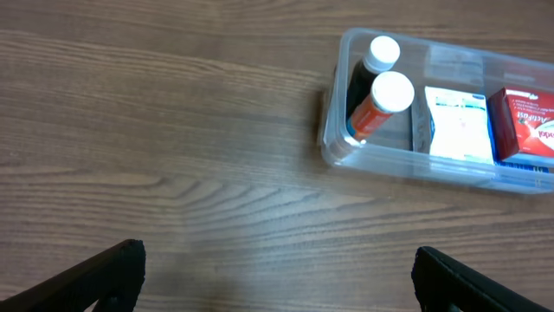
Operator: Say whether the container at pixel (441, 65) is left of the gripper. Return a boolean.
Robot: False
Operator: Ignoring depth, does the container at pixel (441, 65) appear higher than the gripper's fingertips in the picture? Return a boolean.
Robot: True.
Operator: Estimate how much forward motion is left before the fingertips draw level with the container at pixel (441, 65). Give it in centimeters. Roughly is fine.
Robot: Depth-wise, along the approach, the container at pixel (441, 65) lies in front of the fingers by 26 cm.
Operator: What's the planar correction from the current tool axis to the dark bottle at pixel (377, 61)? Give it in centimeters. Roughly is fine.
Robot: In the end effector's frame, pointing the fingers straight at the dark bottle at pixel (377, 61) calls for a shift of 9 cm right and 4 cm up.
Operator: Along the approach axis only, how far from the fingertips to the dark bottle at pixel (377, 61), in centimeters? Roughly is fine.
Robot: For the fingertips to be even with the dark bottle at pixel (377, 61), the arm must advance 20 cm.
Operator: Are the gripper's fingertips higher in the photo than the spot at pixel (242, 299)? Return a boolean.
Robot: True.
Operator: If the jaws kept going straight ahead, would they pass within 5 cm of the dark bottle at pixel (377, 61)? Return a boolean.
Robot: False
